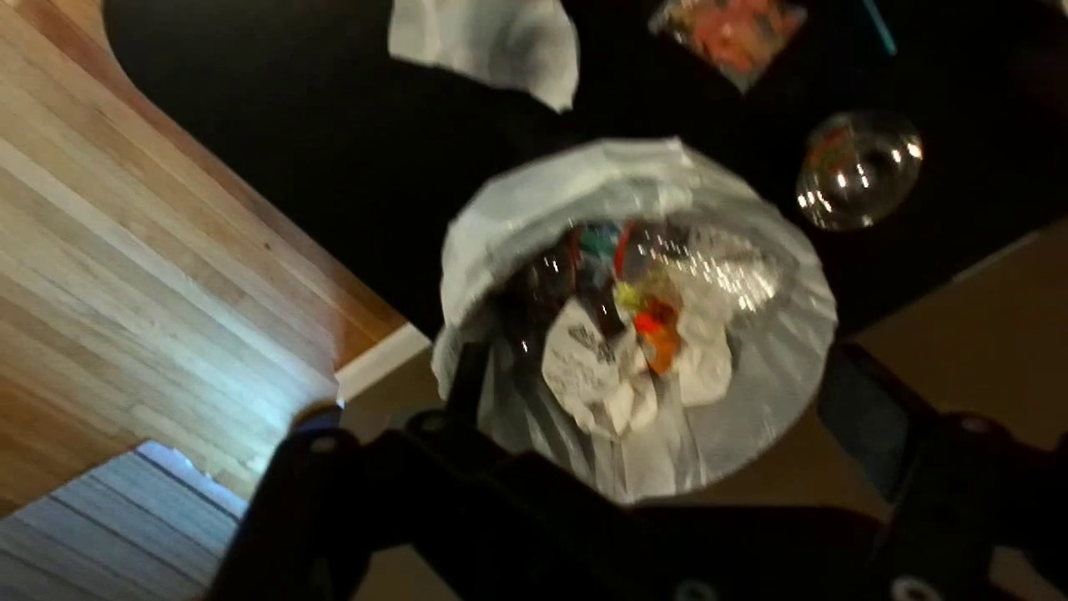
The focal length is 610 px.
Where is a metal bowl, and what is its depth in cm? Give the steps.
Location: (860, 171)
Opposite edges: (843, 231), (875, 110)
Size in the image = √((875 − 843)² + (231 − 110)²) = 125 px
Physical size ≈ 12.3 cm
Distance = focal length × physical size ÷ size in the image = 610 × 12.3 ÷ 125 = 60.0 cm
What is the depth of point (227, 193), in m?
1.388
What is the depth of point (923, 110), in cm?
62.9
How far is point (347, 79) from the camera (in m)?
0.557
